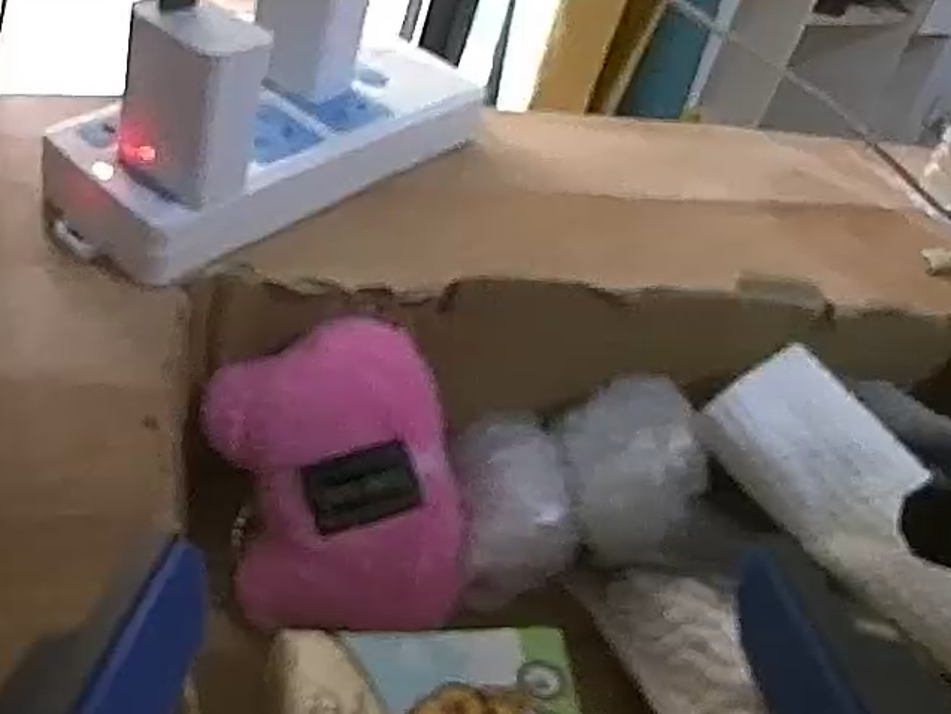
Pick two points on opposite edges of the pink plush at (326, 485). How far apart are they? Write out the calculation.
Real span: about 4.3 cm
Opposite edges: (255, 500), (446, 461)
Span in pixels = sqrt((446 - 255)^2 + (500 - 461)^2) = 195 px
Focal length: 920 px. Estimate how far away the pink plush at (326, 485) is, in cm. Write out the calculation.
Depth = focal length * real span / span in pixels = 920 * 4.3 / 195 = 20.3 cm
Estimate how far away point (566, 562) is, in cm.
22.0
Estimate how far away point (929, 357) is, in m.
0.28
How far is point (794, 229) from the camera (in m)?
0.44
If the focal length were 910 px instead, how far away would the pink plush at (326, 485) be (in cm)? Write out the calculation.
Depth = focal length * real span / span in pixels = 910 * 4.3 / 195 = 20.1 cm
